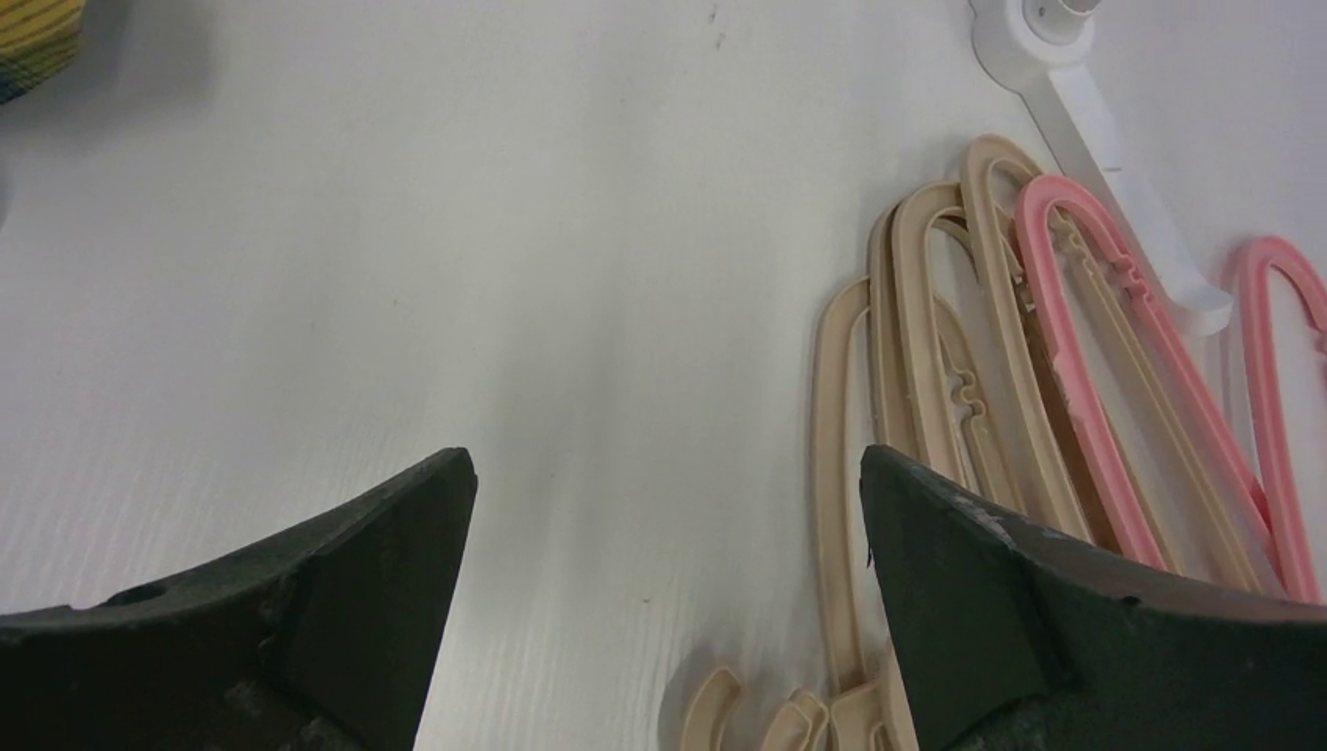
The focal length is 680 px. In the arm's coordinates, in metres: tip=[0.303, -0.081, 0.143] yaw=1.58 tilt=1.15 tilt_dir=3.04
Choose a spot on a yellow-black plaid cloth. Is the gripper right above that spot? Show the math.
Yellow-black plaid cloth: at (35, 55)
Where the gripper would land: (589, 505)
Offset right in the image ≈ -0.178 m
Offset up in the image ≈ 0.127 m
Image right, in the arm's axes = (cos(yaw), sin(yaw)) = (cos(1.58), sin(1.58)) = (-0.009, 1.000)
Image up, in the arm's axes = (-sin(yaw), cos(yaw)) = (-1.000, -0.009)
Move = offset right * image right + offset up * image up = -0.178 * (-0.009, 1.000) + 0.127 * (-1.000, -0.009) = (-0.125, -0.179) m
Goal = tip + move = (0.303, -0.081) + (-0.125, -0.179) = (0.178, -0.260) m
Length of the move = sqrt((-0.125)^2 + (-0.179)^2) = 0.218 m
Lined up (within 0.02 m)? 0.218 >= 0.02, so no
